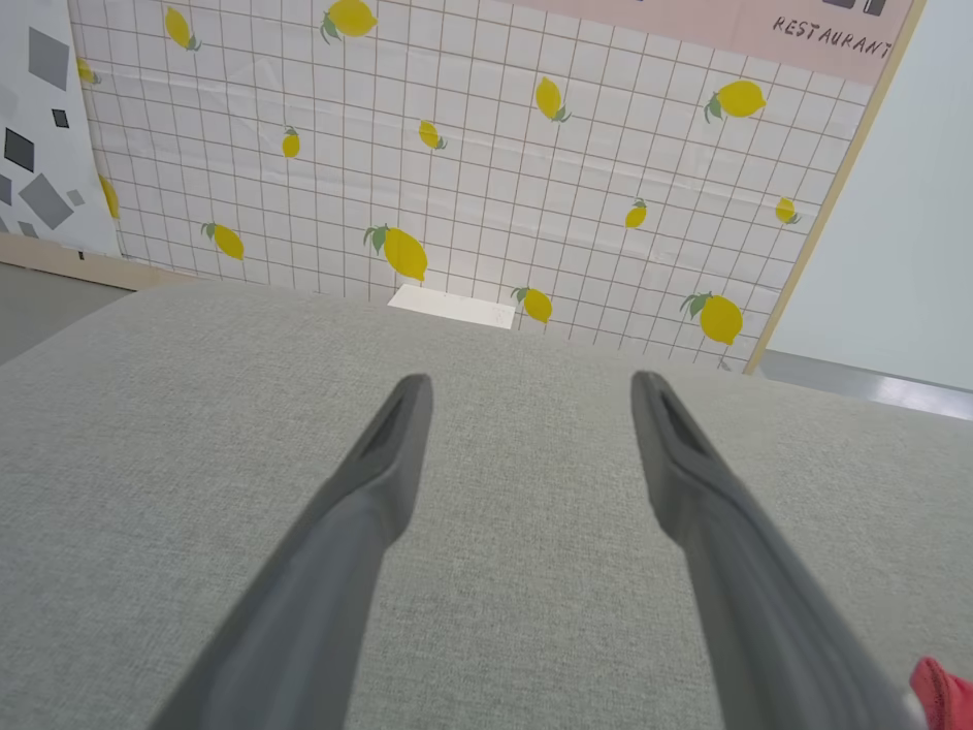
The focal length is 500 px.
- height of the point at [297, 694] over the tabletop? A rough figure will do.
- 133 mm
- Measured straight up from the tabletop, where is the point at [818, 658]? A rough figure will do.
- 148 mm
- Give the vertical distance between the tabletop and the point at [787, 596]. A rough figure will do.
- 147 mm
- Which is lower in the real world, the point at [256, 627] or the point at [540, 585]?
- the point at [540, 585]
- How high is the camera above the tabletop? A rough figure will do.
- 198 mm
